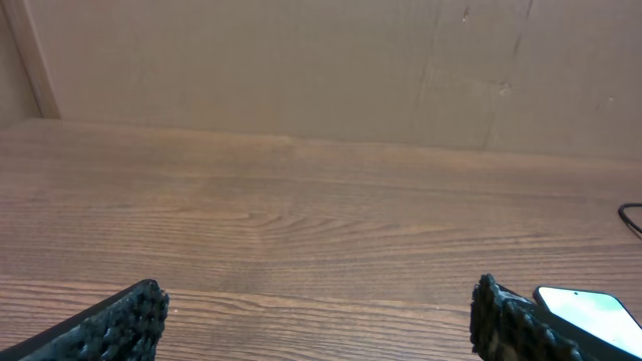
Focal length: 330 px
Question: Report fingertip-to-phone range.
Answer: 32.9 cm

